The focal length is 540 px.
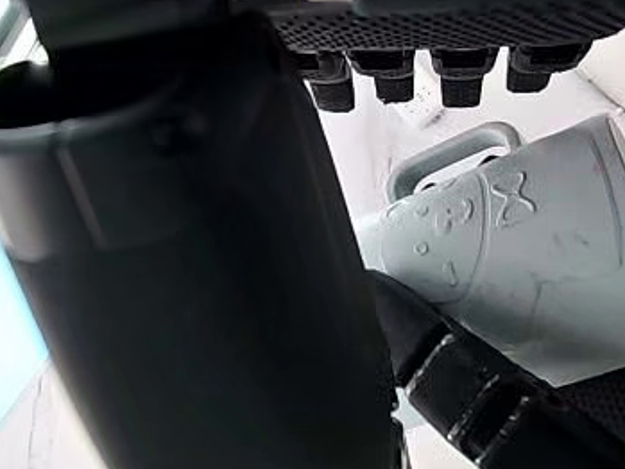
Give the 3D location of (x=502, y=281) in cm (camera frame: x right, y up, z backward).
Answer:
(4.9, -1.3, -13.8)

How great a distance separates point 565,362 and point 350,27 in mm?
101

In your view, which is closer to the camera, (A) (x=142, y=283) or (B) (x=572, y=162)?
(A) (x=142, y=283)

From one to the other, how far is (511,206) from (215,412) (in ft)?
0.328

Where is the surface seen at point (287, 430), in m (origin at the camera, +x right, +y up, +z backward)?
(-0.003, -0.024, -0.068)

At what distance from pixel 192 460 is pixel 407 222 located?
0.100m

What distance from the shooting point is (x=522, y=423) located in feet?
0.364

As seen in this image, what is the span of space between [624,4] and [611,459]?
97mm

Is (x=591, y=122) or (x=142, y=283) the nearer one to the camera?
(x=142, y=283)

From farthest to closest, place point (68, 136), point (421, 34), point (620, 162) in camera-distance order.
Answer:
point (620, 162), point (421, 34), point (68, 136)

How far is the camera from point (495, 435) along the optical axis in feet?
0.369

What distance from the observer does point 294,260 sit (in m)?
0.064

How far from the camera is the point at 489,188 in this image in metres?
0.141

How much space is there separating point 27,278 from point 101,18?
27 mm

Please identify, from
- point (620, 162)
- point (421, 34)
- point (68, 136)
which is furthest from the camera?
point (620, 162)

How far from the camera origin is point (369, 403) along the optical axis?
0.075 metres

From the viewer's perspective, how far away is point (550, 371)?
0.134 m

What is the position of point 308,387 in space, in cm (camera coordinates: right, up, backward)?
(0.0, -1.9, -6.8)

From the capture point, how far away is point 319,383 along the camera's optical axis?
0.069 meters

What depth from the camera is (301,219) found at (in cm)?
6.5

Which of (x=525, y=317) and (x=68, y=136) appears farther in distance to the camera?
(x=525, y=317)

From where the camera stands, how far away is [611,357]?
0.130 metres

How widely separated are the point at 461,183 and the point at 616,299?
53 millimetres
